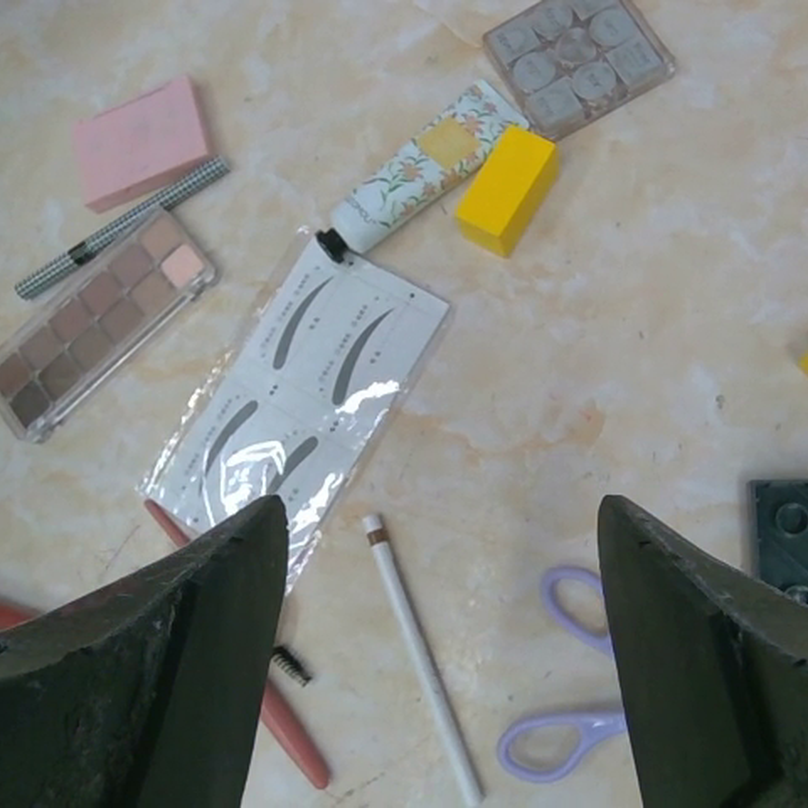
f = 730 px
Q: Compared to 2.1 inches, is the tube located at 438,159 wider? (yes/no)
A: No.
Q: Not the pixel distance, the real one: how far is the yellow block located at 504,197 from the tube located at 438,159 (inches)?
A: Roughly 1.9 inches.
Q: The tube located at 438,159 — real length (inches)?
A: Roughly 4.5 inches.
